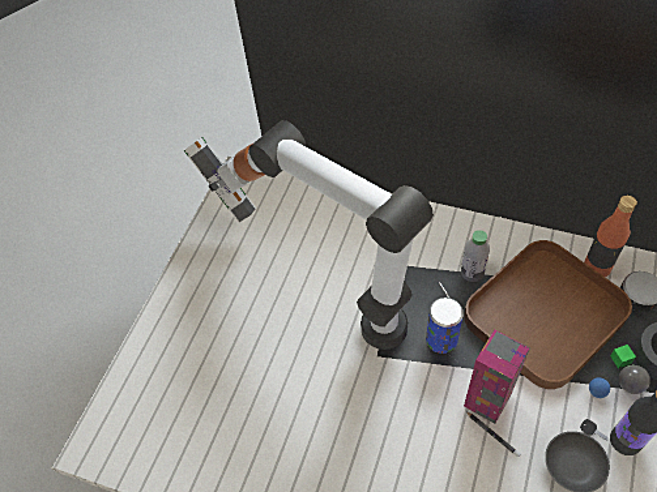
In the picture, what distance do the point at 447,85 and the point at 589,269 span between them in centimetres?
53.5

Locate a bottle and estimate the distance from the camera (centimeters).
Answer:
[611,238], 137.6 centimeters

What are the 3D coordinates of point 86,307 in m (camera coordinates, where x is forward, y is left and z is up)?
(2.272, 0.800, -0.204)

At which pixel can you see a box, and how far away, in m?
(495, 376), 1.171 m

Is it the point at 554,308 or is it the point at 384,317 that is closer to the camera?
the point at 384,317

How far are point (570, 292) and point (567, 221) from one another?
1.404ft

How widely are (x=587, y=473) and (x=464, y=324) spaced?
37.6 cm

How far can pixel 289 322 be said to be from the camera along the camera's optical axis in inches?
58.06

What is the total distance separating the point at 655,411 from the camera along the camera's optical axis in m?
1.13

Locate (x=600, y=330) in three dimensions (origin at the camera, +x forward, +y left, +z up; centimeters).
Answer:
(141.2, -56.7, -17.7)

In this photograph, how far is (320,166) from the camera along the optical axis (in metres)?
1.20

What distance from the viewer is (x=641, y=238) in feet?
5.90

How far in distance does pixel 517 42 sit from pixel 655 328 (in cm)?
65.7

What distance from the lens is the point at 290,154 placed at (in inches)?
49.21

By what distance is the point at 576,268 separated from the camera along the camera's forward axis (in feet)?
4.92

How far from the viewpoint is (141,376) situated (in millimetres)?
1423

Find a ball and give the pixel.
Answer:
(634,379)

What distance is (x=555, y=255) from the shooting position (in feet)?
5.01
